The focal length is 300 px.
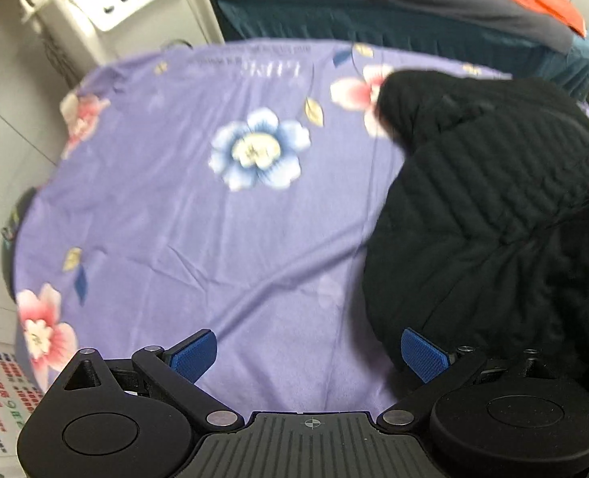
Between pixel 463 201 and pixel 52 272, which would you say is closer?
pixel 463 201

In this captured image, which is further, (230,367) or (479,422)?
(230,367)

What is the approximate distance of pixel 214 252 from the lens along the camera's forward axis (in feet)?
1.221

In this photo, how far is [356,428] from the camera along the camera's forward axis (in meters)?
0.057

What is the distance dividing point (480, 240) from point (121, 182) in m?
0.523

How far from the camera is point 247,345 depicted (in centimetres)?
32.1

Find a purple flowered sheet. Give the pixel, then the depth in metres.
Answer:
(202, 235), 0.382 metres

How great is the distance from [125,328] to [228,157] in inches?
10.90

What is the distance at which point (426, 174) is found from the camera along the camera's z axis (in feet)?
1.014

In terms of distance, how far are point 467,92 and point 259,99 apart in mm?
324

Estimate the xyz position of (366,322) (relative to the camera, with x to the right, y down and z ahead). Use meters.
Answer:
(0.075, 0.087, 0.305)

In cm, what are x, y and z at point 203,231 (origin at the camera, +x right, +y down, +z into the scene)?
(-11.8, -1.1, 38.4)

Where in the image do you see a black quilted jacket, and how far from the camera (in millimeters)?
(495, 210), 288 millimeters

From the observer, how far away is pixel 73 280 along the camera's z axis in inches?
15.14

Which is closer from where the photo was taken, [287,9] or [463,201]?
[463,201]

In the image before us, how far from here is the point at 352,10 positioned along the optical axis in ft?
2.476

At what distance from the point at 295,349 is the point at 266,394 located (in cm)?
6.0

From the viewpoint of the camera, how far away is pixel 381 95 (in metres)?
0.399

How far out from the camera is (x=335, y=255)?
1.120 feet
